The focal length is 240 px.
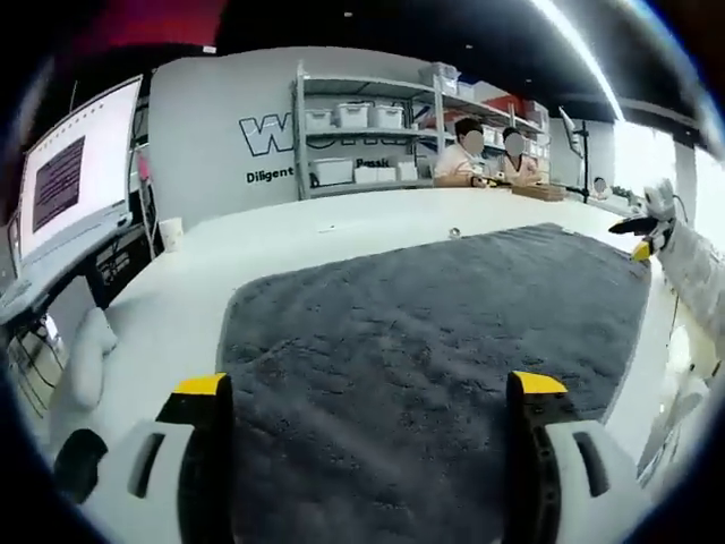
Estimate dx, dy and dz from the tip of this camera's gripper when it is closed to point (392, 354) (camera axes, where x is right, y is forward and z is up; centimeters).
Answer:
(2.1, 4.0, -0.9)

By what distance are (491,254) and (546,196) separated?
1.14m

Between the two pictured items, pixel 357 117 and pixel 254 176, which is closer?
pixel 357 117

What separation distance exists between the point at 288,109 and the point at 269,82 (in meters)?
0.45

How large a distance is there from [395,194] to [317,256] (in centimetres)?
75.2

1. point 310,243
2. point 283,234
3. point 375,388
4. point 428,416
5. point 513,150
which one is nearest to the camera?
point 428,416

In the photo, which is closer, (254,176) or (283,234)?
(283,234)

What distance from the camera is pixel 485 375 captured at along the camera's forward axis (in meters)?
0.13

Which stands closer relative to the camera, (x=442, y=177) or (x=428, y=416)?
(x=428, y=416)

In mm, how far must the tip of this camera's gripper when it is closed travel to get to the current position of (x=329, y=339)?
64

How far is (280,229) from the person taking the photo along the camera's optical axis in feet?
1.79

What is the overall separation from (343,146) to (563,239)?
270.3cm

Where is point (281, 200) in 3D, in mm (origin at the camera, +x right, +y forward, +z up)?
(-975, 2527, 814)

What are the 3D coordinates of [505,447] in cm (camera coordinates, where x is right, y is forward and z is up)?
(7.3, 8.5, -9.3)

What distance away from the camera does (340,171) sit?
7.581 feet

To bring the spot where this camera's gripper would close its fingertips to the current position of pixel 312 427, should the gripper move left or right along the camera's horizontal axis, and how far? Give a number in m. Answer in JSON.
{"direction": "left", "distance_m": 0.028}

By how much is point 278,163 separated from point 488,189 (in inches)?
85.36

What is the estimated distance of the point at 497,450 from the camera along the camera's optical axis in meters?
0.08

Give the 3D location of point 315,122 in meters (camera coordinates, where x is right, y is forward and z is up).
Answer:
(-0.494, 1.941, 1.422)

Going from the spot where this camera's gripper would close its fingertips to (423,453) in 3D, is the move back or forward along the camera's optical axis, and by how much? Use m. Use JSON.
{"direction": "back", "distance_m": 0.032}

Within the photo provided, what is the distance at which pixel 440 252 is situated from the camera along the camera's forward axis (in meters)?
0.34

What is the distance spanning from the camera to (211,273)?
1.067 feet

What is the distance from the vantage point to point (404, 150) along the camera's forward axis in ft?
9.47

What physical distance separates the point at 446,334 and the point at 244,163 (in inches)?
108.36

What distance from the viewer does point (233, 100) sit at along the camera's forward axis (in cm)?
181.9

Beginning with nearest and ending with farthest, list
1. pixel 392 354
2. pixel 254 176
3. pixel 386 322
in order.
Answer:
pixel 392 354 → pixel 386 322 → pixel 254 176

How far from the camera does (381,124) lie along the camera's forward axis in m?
2.04
